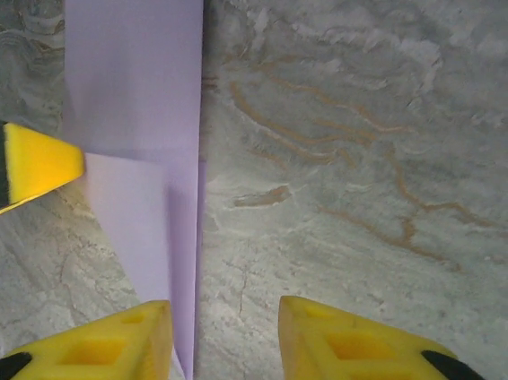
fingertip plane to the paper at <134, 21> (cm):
12.4
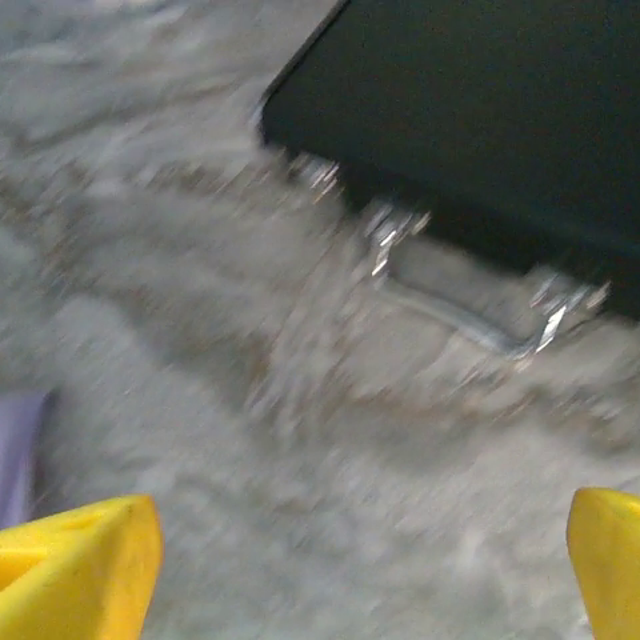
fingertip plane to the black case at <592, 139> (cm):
17.2
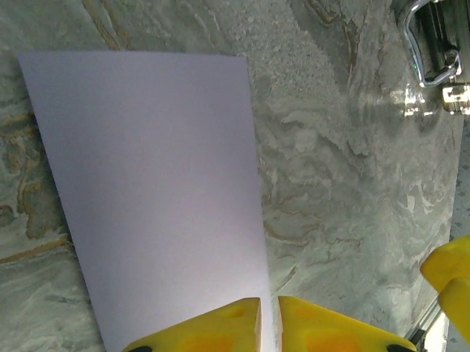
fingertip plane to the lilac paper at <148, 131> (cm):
5.7
